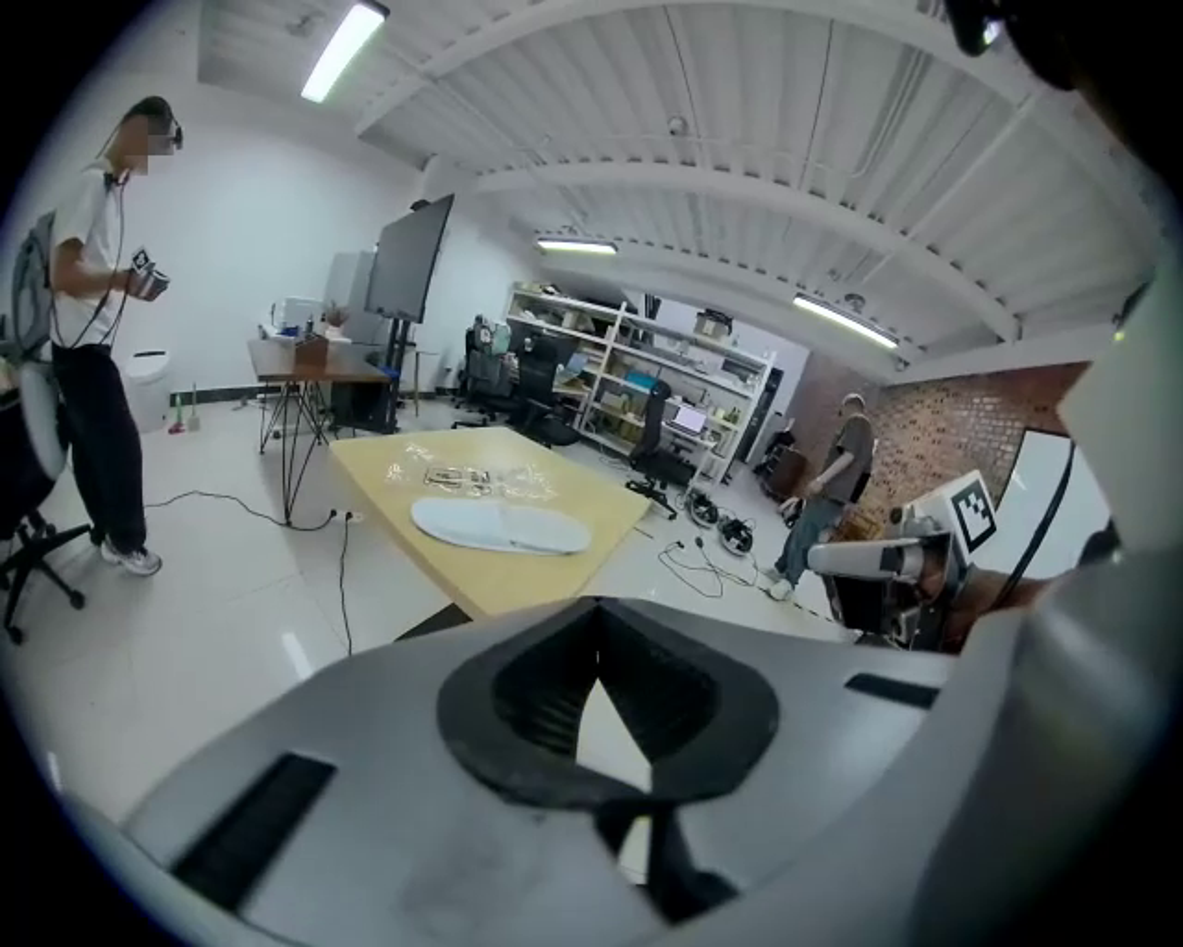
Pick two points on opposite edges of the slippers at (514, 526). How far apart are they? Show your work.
Physical size: about 30.7 cm
Edge pixels: (412, 518), (591, 532)
Apparent size = sqrt((591 - 412)^2 + (532 - 518)^2) = 180 px
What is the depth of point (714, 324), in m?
2.955
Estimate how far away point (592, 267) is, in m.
3.724
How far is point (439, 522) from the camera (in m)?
0.396
